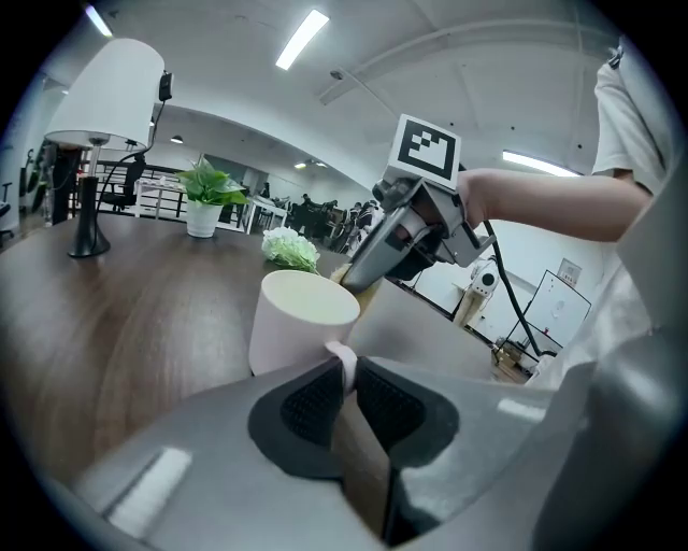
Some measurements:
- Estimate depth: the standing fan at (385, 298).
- I can't tell, because I don't see any standing fan.
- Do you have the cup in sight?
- yes
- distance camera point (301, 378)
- Seen from the camera, point (301, 378) lies at a depth of 7 cm.
